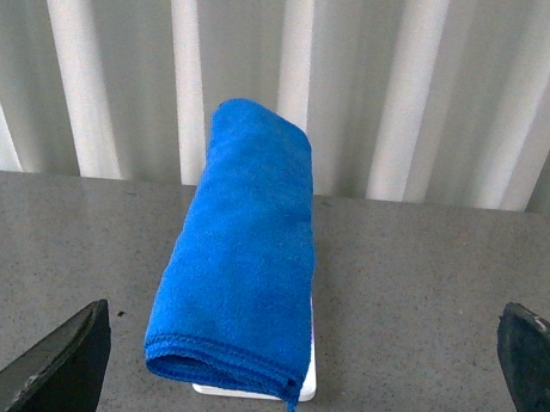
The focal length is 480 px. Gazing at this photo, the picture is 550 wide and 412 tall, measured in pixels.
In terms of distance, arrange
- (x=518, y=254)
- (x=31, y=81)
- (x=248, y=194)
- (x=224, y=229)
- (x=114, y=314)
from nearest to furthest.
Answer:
(x=224, y=229)
(x=248, y=194)
(x=114, y=314)
(x=518, y=254)
(x=31, y=81)

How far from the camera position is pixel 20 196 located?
26.59 inches

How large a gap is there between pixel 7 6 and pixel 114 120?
19.4 cm

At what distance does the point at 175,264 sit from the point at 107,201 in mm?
402

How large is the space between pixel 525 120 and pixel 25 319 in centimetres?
65.7

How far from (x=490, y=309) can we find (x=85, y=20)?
59.1cm

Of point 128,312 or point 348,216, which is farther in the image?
point 348,216

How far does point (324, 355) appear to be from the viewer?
0.45m

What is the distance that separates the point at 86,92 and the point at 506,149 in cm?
59.1

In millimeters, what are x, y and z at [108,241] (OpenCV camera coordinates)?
(-209, 45, 590)

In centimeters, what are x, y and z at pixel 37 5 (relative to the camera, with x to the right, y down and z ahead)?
(-30.9, -26.2, 61.4)

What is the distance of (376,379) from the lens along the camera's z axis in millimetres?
429

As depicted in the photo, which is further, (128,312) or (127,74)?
(127,74)

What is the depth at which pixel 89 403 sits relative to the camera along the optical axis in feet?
0.29

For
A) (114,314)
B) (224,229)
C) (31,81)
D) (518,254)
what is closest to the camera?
(224,229)

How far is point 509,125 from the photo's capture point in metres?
0.67

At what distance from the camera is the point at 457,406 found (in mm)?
409

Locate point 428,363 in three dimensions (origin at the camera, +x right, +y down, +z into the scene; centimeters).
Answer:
(14.4, 14.9, 44.9)

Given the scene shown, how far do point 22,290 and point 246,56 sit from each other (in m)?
0.41

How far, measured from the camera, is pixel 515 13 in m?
0.62

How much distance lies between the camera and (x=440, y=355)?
0.46m

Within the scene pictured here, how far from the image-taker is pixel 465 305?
52.7cm

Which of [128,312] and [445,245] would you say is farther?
[445,245]
